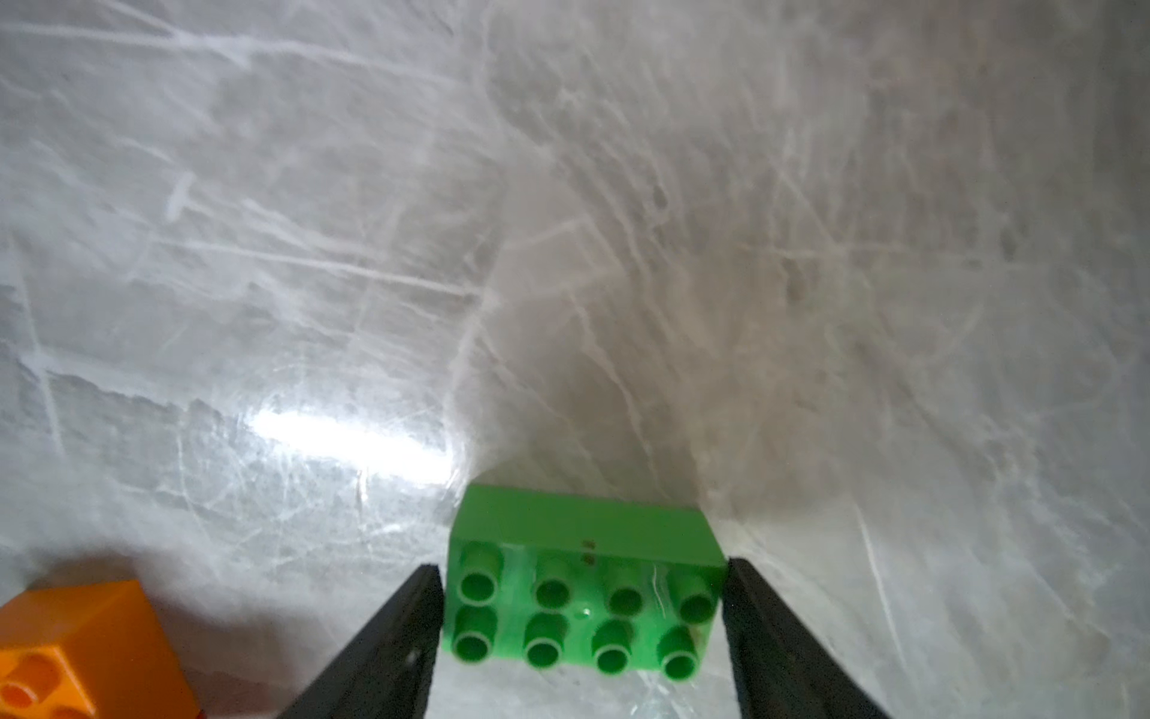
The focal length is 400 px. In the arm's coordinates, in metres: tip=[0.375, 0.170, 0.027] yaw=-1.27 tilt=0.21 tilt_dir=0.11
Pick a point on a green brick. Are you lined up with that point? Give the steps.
Green brick: pixel (585, 597)
Where the gripper would land: (575, 588)
Offset right in the picture ≈ 0.002 m
Offset up in the picture ≈ 0.000 m
Picture right, in the arm's axes = (cos(yaw), sin(yaw)) = (cos(-1.27), sin(-1.27)) = (0.296, -0.955)
Picture up, in the arm's axes = (-sin(yaw), cos(yaw)) = (0.955, 0.296)
Move = offset right × picture right + offset up × picture up = 0.002 × (0.296, -0.955) + 0.000 × (0.955, 0.296) = (0.001, -0.002) m
Target = tip + move = (0.375, 0.170) + (0.001, -0.002) = (0.376, 0.168) m
Length of the move = √(0.001² + (-0.002)²) = 0.002 m
Lined up (within 0.02 m)? 0.002 < 0.02, so yes
